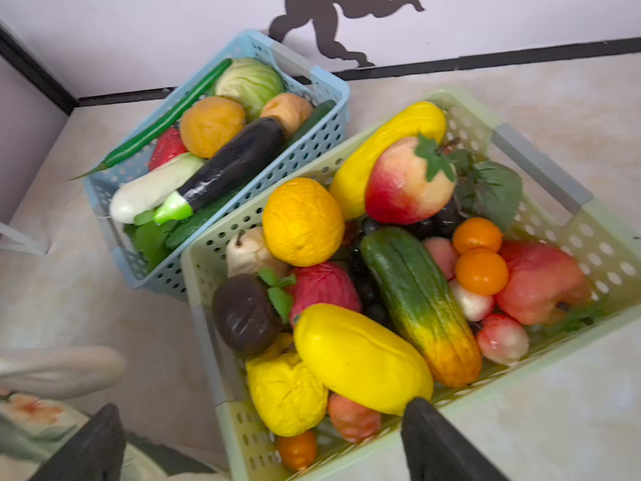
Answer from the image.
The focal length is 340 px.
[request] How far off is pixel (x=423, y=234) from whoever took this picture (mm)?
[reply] The depth is 317 mm.
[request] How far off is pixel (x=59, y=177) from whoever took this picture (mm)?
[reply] The depth is 547 mm.
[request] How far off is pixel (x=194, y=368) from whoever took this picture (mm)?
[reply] The depth is 356 mm.
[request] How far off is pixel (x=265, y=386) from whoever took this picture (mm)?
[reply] The depth is 259 mm.
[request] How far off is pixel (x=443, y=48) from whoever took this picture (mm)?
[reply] The depth is 459 mm.
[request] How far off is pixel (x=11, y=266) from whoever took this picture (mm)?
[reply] The depth is 487 mm.
